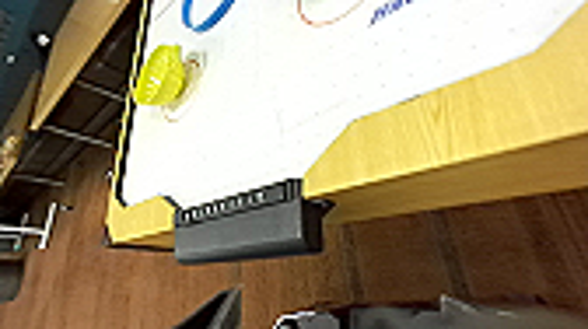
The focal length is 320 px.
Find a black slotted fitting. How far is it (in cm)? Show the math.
Pixel: (243, 218)
Edges: (248, 190), (254, 256)
Size in the image = √((254 - 248)² + (256 - 190)²) = 66 px
Actual size ≈ 6.9 cm
Depth = focal length × actual size / size in the image = 320 × 6.9 / 66 = 33.5 cm
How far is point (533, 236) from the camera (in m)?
0.799
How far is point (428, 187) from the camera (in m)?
0.260
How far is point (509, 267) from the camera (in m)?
0.815
